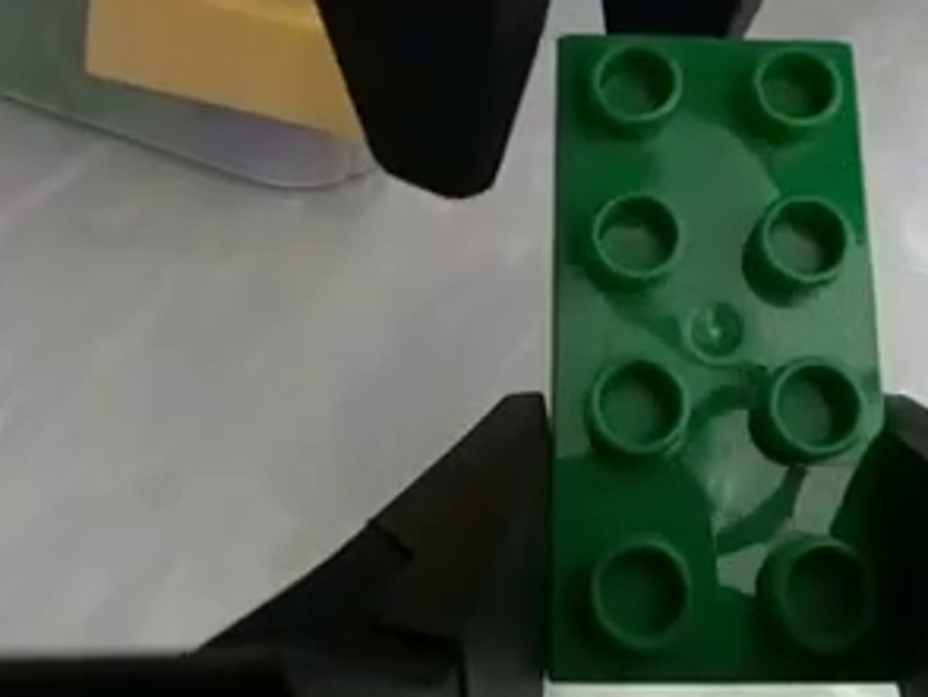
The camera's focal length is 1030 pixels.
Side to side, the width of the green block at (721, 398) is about 3 cm.
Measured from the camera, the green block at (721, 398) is 9 cm away.
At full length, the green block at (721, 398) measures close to 6 cm.
